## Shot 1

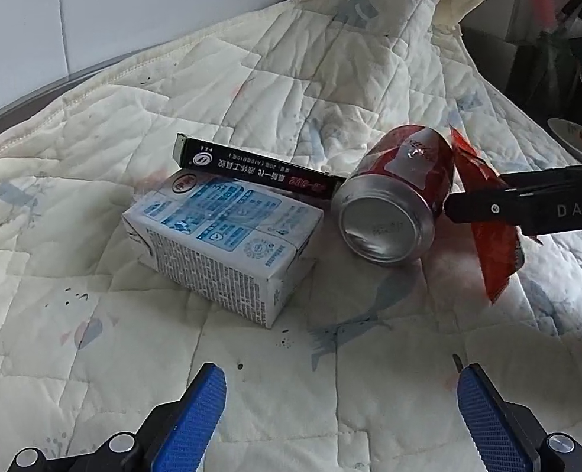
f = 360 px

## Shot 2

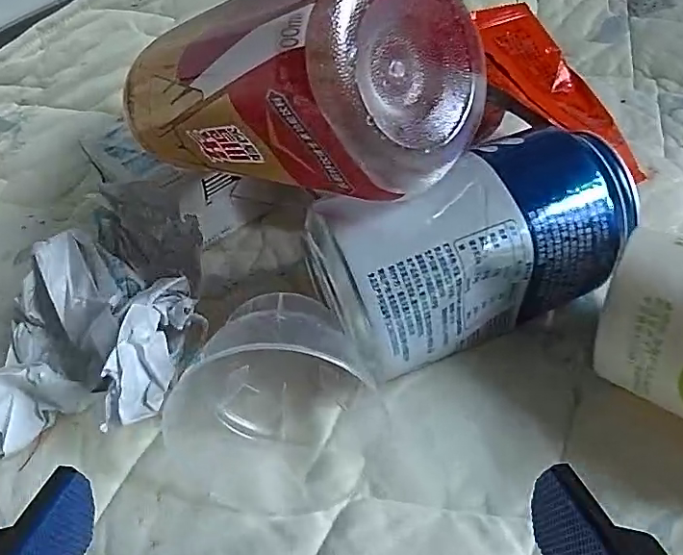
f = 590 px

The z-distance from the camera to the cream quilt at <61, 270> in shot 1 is 22.3 centimeters.
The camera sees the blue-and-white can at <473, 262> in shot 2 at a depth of 17.4 centimeters.
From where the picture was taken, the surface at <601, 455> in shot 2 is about 17.2 centimeters away.
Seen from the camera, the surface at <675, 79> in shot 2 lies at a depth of 33.2 centimeters.
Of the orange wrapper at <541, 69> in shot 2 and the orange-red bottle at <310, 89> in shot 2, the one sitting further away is the orange wrapper.
